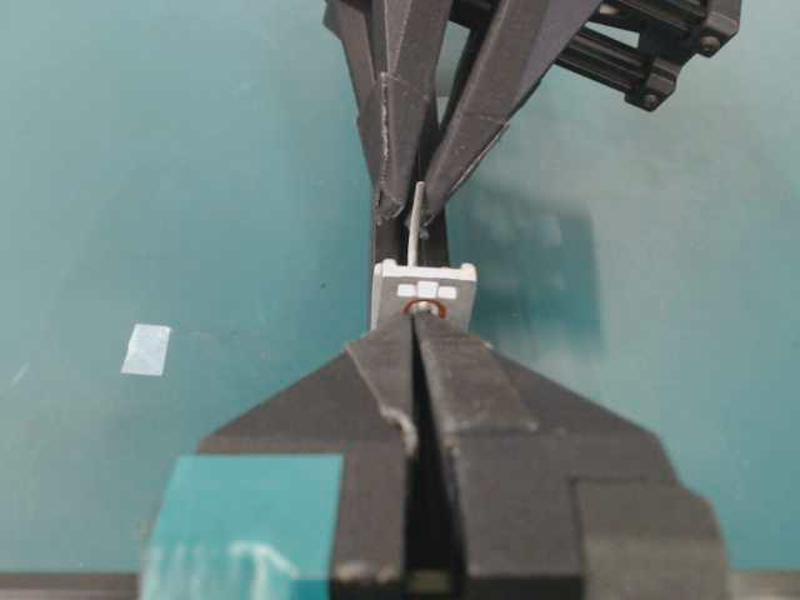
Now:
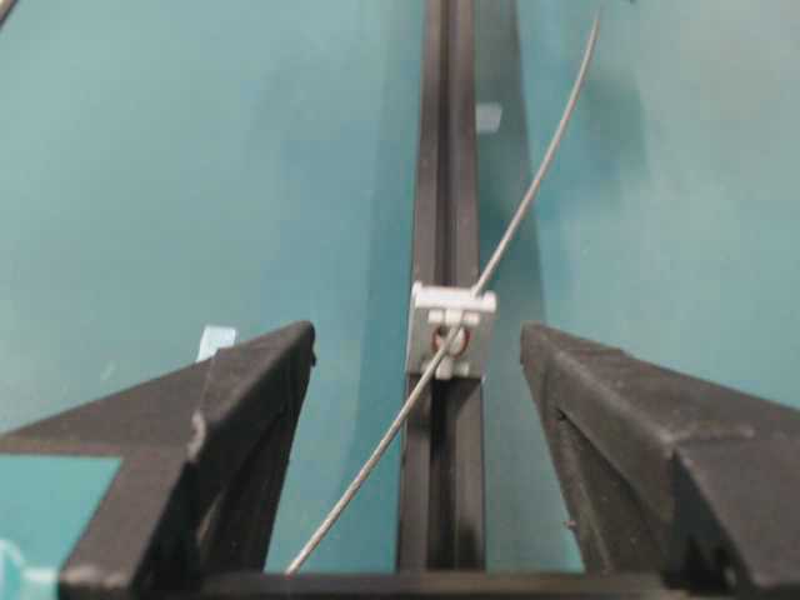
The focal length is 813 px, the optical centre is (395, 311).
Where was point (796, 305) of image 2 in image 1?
[784, 298]
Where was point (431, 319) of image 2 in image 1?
[401, 293]
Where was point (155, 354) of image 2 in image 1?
[77, 355]
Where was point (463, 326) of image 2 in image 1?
[438, 301]
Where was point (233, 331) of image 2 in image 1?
[166, 330]
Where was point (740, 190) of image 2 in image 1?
[715, 183]
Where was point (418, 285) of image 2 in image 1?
[382, 263]
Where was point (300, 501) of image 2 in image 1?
hidden
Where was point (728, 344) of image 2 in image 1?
[716, 339]
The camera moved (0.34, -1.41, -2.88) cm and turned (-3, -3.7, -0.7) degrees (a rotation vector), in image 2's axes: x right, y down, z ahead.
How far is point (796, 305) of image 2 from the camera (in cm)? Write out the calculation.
Match in image 1: (784, 298)
Lens distortion: small
With the camera's turn undone = (784, 298) rotated by (3, 3.7, 0.7) degrees = (852, 259)
Parallax in x = 852 - 796 = 56 px
Pixels from centre = 852 - 395 = 457 px
Depth = (focal length * move right - pixels from centre * move ahead) / parallax = (813 * 0.34 - 457 * (-2.88)) / 56 = (276.42 - (-1316.16)) / 56 = 1592.58 / 56 = 28.4 cm
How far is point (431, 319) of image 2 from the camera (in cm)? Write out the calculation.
Match in image 1: (401, 293)
Lens distortion: small
With the camera's turn undone = (401, 293) rotated by (3, 3.7, 0.7) degrees = (454, 251)
Parallax in y = 251 - 319 = -68 px
Pixels from centre = 251 - 311 = -60 px
Depth = (focal length * move down - pixels from centre * move ahead) / parallax = (813 * (-1.41) - (-60) * (-2.88)) / (-68) = (-1146.33 - 172.8) / (-68) = -1319.13 / (-68) = 19.4 cm
